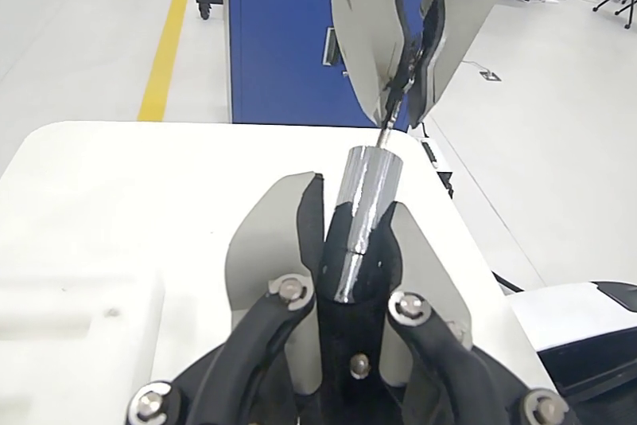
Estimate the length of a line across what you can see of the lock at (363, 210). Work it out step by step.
Real size ~ 4.9 cm
Edges: (341, 301), (379, 145)
Size in pixels = sqrt((379 - 341)**2 + (301 - 145)**2) = 161 px
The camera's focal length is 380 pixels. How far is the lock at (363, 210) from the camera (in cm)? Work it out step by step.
Distance from the camera = focal length * real size / size in pixels = 380 * 4.9 / 161 = 11.6 cm
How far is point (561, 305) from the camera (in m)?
0.792
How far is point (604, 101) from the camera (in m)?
2.728
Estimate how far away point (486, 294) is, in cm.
45.6
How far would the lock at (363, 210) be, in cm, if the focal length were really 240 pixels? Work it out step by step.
Distance from the camera = focal length * real size / size in pixels = 240 * 4.9 / 161 = 7.3 cm
